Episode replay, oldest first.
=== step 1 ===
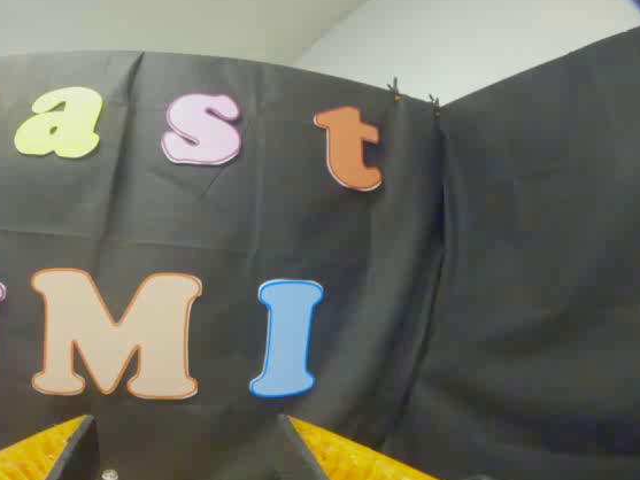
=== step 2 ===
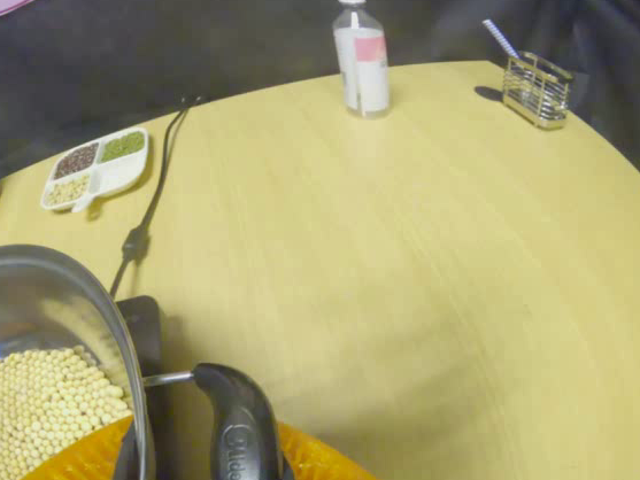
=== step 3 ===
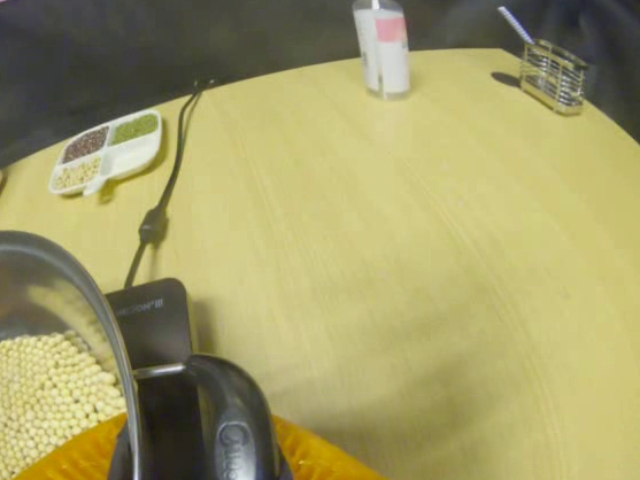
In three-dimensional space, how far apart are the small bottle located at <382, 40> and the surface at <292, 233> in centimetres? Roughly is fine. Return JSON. {"value_cm": 26}
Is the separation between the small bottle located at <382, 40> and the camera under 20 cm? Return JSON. {"value": false}
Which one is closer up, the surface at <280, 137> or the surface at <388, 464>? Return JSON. {"value": "surface at <388, 464>"}
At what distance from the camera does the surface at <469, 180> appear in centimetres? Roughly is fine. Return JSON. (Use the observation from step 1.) {"value_cm": 91}
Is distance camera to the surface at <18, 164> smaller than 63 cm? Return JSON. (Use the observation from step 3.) {"value": true}
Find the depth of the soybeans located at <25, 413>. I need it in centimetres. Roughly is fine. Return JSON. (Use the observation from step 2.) {"value_cm": 12}
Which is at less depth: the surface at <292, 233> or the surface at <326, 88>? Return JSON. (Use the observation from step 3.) {"value": "surface at <292, 233>"}
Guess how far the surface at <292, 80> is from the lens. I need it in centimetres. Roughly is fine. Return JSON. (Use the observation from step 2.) {"value_cm": 52}
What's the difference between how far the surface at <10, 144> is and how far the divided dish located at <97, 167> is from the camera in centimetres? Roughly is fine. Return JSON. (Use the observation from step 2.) {"value_cm": 7}
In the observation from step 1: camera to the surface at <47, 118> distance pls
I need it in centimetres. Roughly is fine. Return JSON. {"value_cm": 60}
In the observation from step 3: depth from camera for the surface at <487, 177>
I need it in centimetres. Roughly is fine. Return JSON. {"value_cm": 30}
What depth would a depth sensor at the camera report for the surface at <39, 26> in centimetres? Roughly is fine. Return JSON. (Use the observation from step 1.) {"value_cm": 124}
